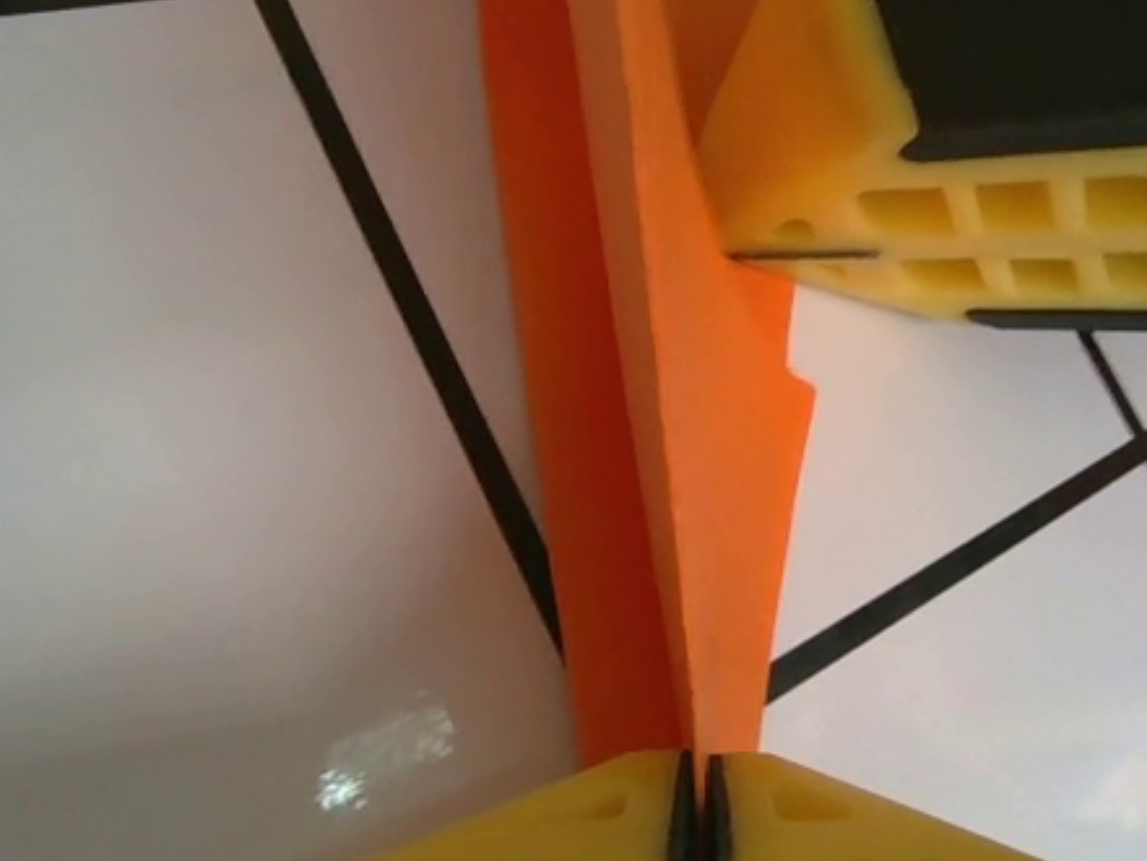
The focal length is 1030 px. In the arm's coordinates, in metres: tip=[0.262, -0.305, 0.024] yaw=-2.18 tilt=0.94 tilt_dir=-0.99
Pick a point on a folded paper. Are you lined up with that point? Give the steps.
Folded paper: pixel (643, 316)
Spot straight below the gripper: (628, 805)
Offset right in the image ≈ -0.006 m
Offset up in the image ≈ 0.049 m
Image right, in the arm's axes = (cos(yaw), sin(yaw)) = (cos(-2.18), sin(-2.18)) = (-0.572, -0.820)
Image up, in the arm's axes = (-sin(yaw), cos(yaw)) = (0.820, -0.572)
Move = offset right · image right + offset up · image up = -0.006 · (-0.572, -0.820) + 0.049 · (0.820, -0.572) = (0.044, -0.023) m
New position = tip + move = (0.262, -0.305) + (0.044, -0.023) = (0.306, -0.328) m
Distance to move = √(0.044² + (-0.023)²) = 0.050 m
Lined up (within 0.02 m)? 0.050 ≥ 0.02, so no
